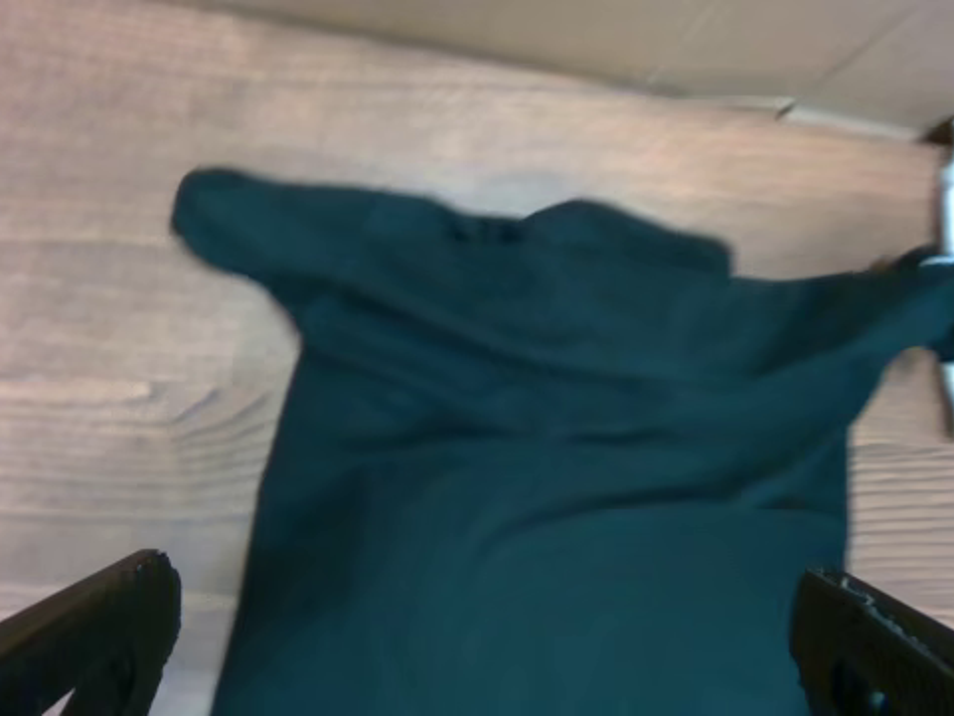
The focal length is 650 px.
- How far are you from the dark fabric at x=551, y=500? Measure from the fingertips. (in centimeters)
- About 34.9 cm.
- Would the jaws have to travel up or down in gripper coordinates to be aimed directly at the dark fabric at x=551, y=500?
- Down.
